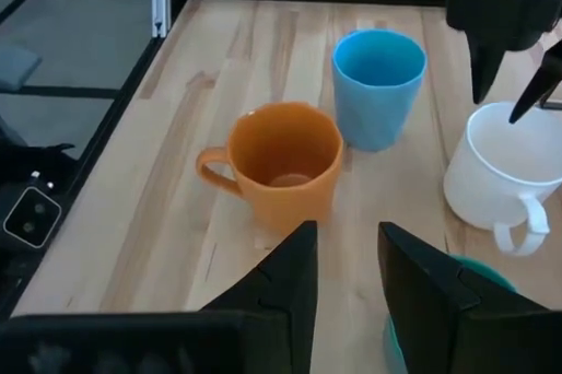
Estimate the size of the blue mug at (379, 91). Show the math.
Physical size ≈ 12.1 cm
Opposite edges: (379, 30), (379, 150)
Size in the image = 150 − 30 = 120 px
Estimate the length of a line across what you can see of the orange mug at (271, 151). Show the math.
Physical size ≈ 9.6 cm
Opposite edges: (235, 123), (332, 198)
Size in the image = √((332 − 235)² + (198 − 123)²) = 123 px
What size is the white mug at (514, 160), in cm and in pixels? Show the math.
Physical size ≈ 11.2 cm
Opposite edges: (484, 229), (538, 108)
Size in the image = √((538 − 484)² + (229 − 108)²) = 133 px
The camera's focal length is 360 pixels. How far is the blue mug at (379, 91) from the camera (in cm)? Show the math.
Distance = focal length × physical size / size in the image = 360 × 12.1 / 120 = 36.3 cm
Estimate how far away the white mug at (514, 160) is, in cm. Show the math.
Distance = focal length × physical size / size in the image = 360 × 11.2 / 133 = 30.3 cm
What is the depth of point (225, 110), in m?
0.418
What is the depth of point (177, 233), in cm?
32.8
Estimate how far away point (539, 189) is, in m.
0.251
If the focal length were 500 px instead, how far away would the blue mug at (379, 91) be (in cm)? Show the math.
Distance = focal length × physical size / size in the image = 500 × 12.1 / 120 = 50.4 cm
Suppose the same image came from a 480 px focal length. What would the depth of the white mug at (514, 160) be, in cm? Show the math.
Distance = focal length × physical size / size in the image = 480 × 11.2 / 133 = 40.4 cm
